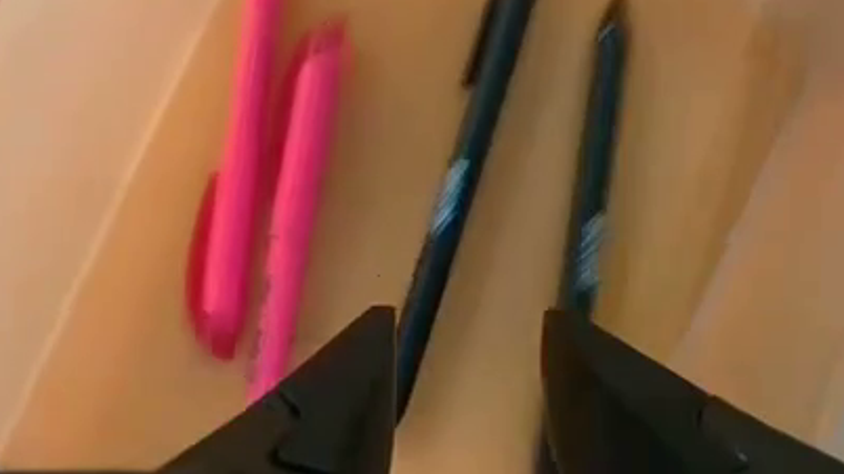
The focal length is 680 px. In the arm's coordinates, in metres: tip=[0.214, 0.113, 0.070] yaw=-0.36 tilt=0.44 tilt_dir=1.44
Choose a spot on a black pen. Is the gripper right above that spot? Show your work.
Black pen: at (509, 7)
Spot straight below the gripper: (487, 316)
Error right in the image: about 0.007 m
Error up in the image: about 0.086 m
Image right, in the arm's axes = (cos(yaw), sin(yaw)) = (cos(-0.36), sin(-0.36)) = (0.936, -0.352)
Image up, in the arm's axes = (-sin(yaw), cos(yaw)) = (0.352, 0.936)
Move = error right * image right + error up * image up = 0.007 * (0.936, -0.352) + 0.086 * (0.352, 0.936) = (0.037, 0.078) m
Target = tip + move = (0.214, 0.113) + (0.037, 0.078) = (0.251, 0.191) m
Length of the move = sqrt(0.037^2 + 0.078^2) = 0.086 m
Lined up (within 0.02 m)? 0.086 >= 0.02, so no
